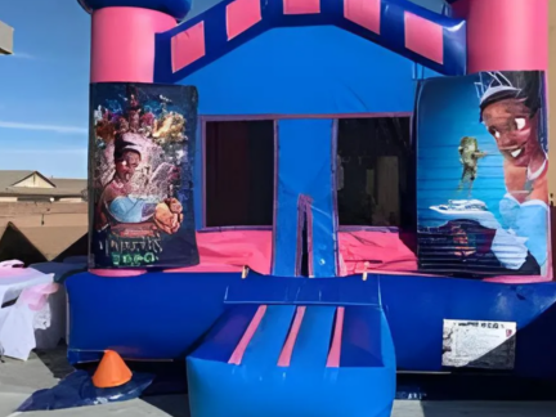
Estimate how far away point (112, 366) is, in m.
4.570
